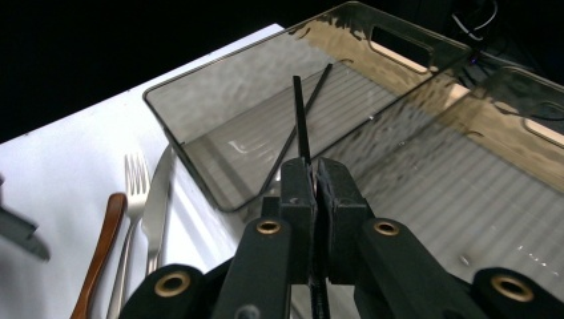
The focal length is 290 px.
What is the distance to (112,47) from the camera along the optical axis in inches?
19.57

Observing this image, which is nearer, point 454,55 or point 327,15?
point 454,55

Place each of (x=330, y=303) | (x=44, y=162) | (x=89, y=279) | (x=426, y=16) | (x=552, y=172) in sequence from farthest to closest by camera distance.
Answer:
(x=426, y=16) > (x=44, y=162) > (x=552, y=172) > (x=89, y=279) > (x=330, y=303)

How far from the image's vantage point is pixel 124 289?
0.226 metres

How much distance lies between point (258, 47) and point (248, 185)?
0.473 ft

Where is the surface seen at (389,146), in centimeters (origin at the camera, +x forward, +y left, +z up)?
(26.3, -9.8, 1.1)

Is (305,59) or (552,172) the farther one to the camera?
(305,59)

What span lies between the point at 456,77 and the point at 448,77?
0.067 ft

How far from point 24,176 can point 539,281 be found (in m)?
0.476

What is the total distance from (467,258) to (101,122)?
0.404m

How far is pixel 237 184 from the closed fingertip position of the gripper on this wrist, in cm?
17.4

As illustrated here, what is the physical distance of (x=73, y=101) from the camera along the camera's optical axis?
49.1 centimetres

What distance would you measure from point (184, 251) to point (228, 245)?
3.7 cm

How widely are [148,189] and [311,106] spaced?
0.640 ft

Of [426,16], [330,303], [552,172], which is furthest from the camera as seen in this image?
[426,16]

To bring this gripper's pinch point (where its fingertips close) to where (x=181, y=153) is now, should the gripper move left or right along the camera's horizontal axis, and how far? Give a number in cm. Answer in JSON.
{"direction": "left", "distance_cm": 8.1}

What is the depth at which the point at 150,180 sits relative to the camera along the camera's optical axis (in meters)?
0.291

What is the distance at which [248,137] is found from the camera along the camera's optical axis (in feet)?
1.032

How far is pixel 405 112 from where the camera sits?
0.241m

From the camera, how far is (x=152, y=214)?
0.262m

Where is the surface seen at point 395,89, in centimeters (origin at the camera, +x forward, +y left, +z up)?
(34.0, -13.4, 8.2)

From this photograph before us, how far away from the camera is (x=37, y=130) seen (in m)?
0.353

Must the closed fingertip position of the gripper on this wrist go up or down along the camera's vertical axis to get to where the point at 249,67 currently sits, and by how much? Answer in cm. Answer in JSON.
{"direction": "up", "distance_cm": 10.5}

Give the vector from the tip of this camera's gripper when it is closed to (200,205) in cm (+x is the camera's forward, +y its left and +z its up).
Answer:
(15.5, 8.4, -3.6)

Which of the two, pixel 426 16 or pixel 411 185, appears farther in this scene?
pixel 426 16

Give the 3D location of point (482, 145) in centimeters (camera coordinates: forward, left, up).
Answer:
(28.1, -19.7, 1.4)

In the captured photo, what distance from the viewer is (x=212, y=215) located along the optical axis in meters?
0.260
